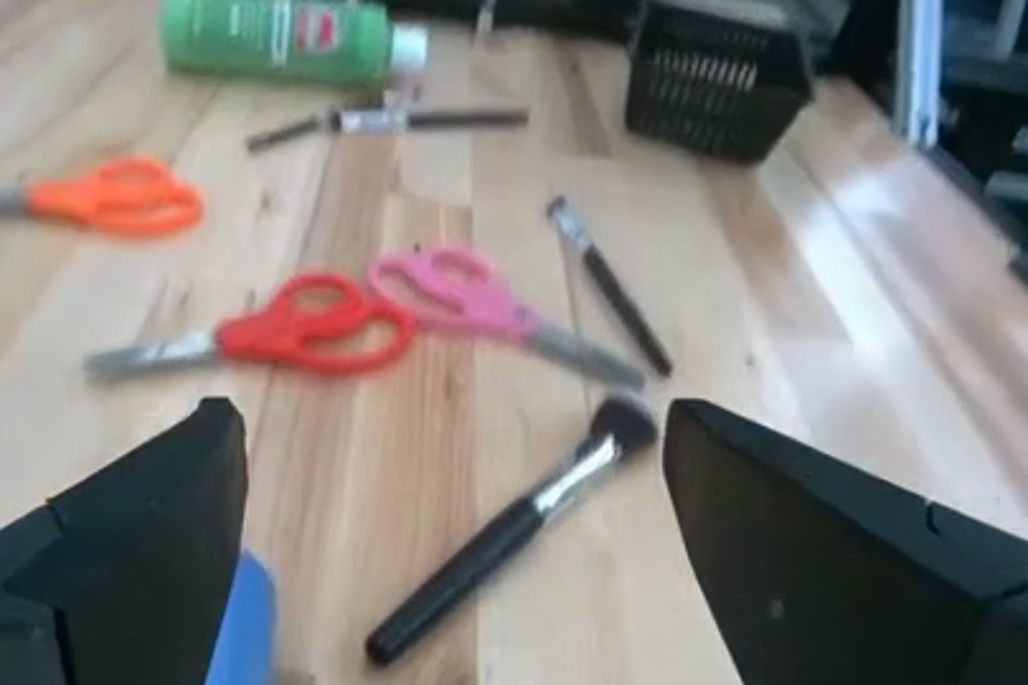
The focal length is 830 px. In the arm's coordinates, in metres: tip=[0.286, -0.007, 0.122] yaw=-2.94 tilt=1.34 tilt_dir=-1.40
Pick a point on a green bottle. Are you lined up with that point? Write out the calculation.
Green bottle: pixel (234, 31)
Where the gripper would land if it went straight down: below the image
Offset right in the image ≈ -0.100 m
Offset up in the image ≈ 0.415 m
Image right, in the arm's axes = (cos(yaw), sin(yaw)) = (cos(-2.94), sin(-2.94)) = (-0.980, -0.200)
Image up, in the arm's axes = (-sin(yaw), cos(yaw)) = (0.200, -0.980)
Move = offset right × image right + offset up × image up = -0.100 × (-0.980, -0.200) + 0.415 × (0.200, -0.980) = (0.181, -0.387) m
Goal = tip + move = (0.286, -0.007) + (0.181, -0.387) = (0.467, -0.394) m
Length of the move = √(0.181² + (-0.387)²) = 0.427 m
Lined up (within 0.02 m)? 0.427 ≥ 0.02, so no
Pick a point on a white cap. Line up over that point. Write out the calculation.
White cap: pixel (409, 39)
Where the gripper would land if it went straight down: below the image
Offset right in the image ≈ 0.006 m
Offset up in the image ≈ 0.440 m
Image right, in the arm's axes = (cos(yaw), sin(yaw)) = (cos(-2.94), sin(-2.94)) = (-0.980, -0.200)
Image up, in the arm's axes = (-sin(yaw), cos(yaw)) = (0.200, -0.980)
Move = offset right × image right + offset up × image up = 0.006 × (-0.980, -0.200) + 0.440 × (0.200, -0.980) = (0.082, -0.432) m
Goal = tip + move = (0.286, -0.007) + (0.082, -0.432) = (0.368, -0.439) m
Length of the move = √(0.082² + (-0.432)²) = 0.440 m
Already lined up (within 0.02 m)? 0.440 ≥ 0.02, so no
